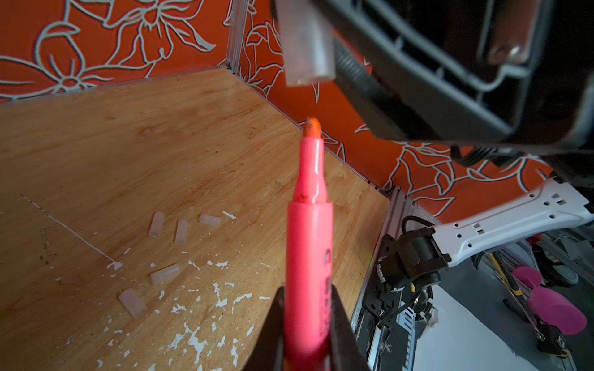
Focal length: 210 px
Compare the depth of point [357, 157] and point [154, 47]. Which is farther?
point [357, 157]
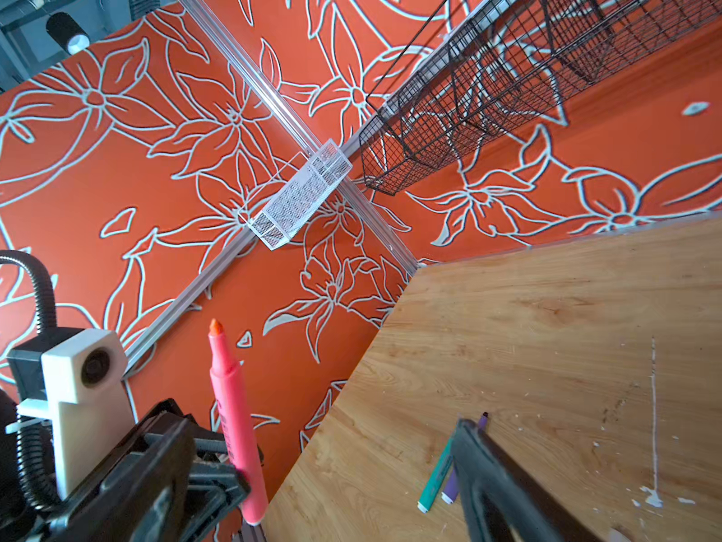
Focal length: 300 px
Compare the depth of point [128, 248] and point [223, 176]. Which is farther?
point [223, 176]
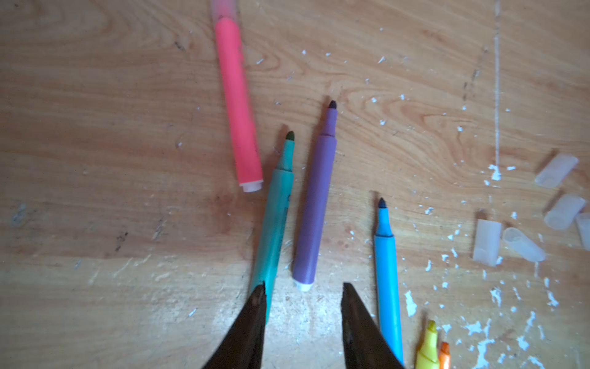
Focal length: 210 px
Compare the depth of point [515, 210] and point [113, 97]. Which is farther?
point [515, 210]
